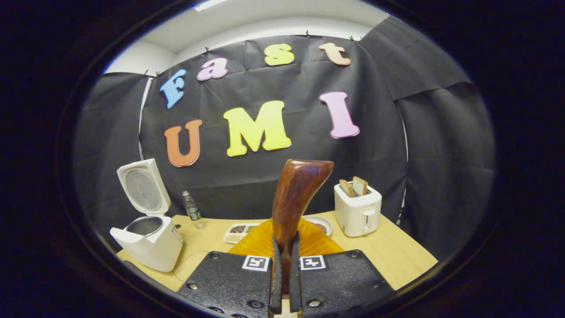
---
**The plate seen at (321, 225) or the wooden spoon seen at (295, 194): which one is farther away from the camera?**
plate

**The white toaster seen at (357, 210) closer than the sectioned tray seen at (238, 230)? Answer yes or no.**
yes

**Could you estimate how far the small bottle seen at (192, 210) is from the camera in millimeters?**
530

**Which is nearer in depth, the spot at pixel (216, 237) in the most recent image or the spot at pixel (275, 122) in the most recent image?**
spot at pixel (216, 237) in the most recent image

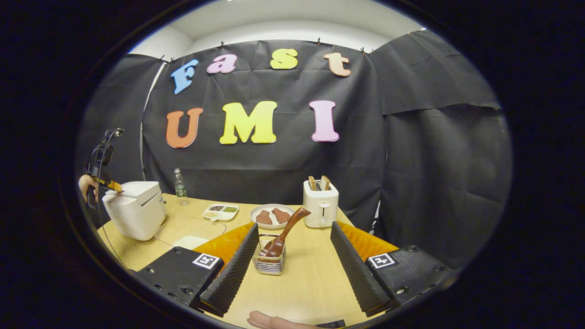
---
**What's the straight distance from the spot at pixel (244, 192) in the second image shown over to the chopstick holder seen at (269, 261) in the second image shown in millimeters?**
636

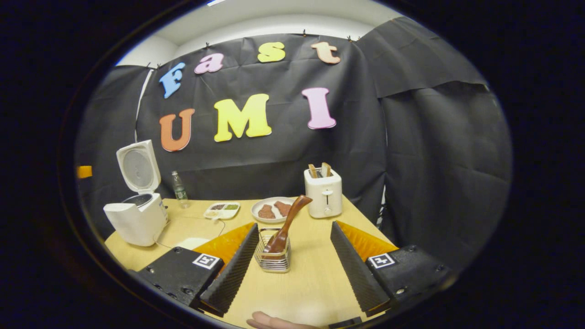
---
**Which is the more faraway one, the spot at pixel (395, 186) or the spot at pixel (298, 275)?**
spot at pixel (395, 186)

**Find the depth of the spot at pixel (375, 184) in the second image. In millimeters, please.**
899

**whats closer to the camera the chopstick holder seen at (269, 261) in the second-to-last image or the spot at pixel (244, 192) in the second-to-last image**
chopstick holder seen at (269, 261) in the second-to-last image

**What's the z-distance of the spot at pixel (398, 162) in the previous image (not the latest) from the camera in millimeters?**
752

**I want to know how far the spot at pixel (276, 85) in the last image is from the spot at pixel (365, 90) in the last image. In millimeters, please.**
595

